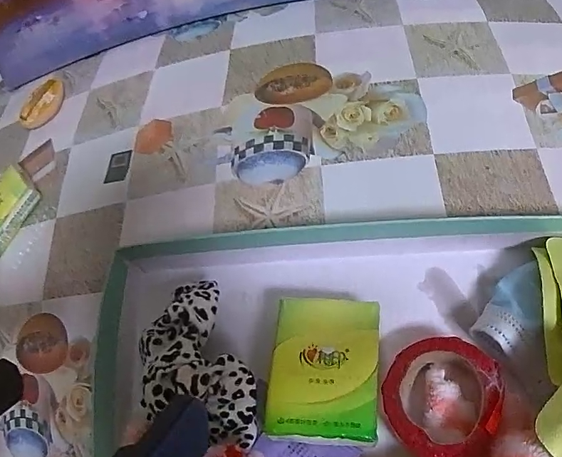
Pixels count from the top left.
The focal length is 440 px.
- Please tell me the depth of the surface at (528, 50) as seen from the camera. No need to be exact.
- Somewhere near 263 millimetres.
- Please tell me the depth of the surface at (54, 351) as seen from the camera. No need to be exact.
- Somewhere near 249 millimetres.
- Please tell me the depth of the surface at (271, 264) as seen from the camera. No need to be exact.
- Somewhere near 226 millimetres.
